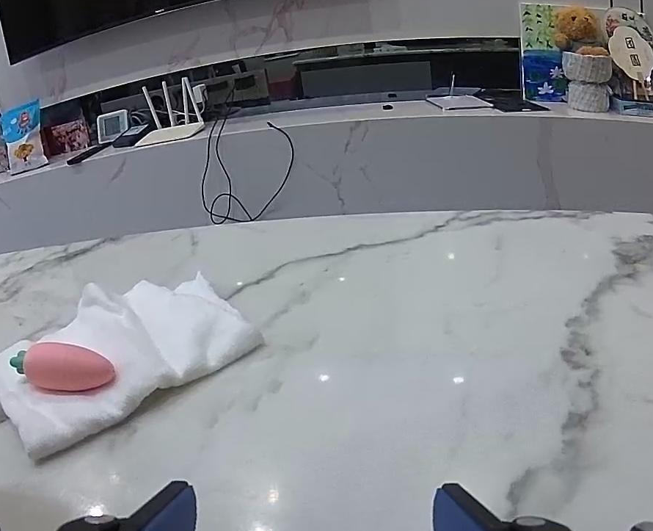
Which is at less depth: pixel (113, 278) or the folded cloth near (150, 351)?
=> the folded cloth near (150, 351)
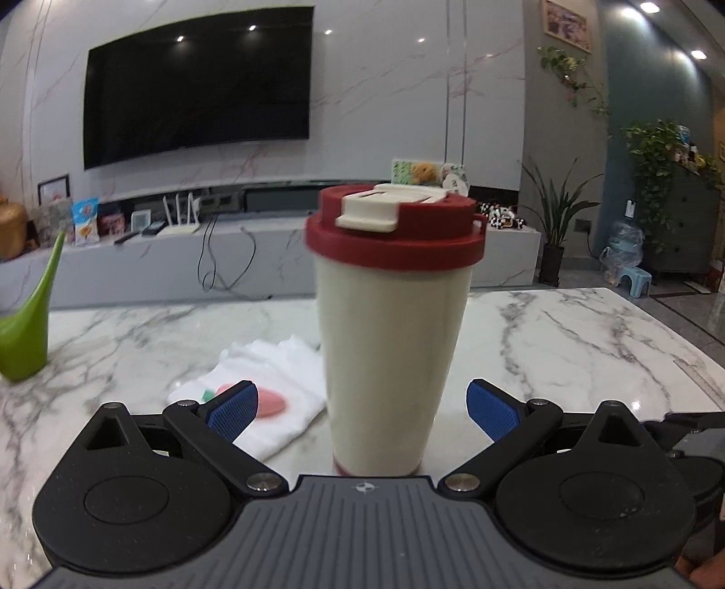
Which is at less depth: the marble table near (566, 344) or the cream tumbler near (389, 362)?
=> the cream tumbler
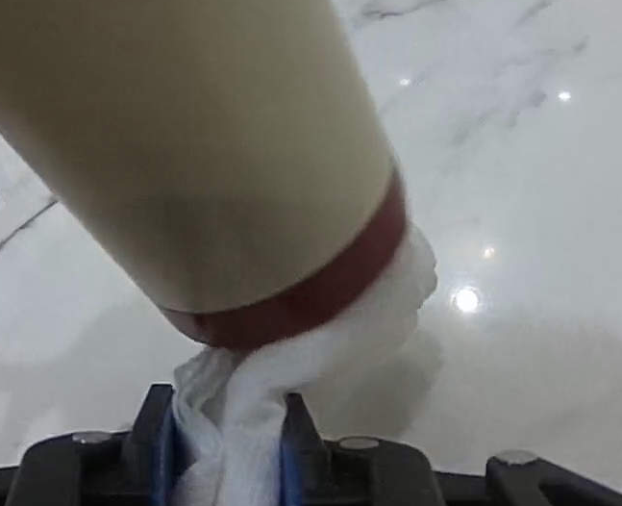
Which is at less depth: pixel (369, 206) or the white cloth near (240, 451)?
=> the white cloth near (240, 451)
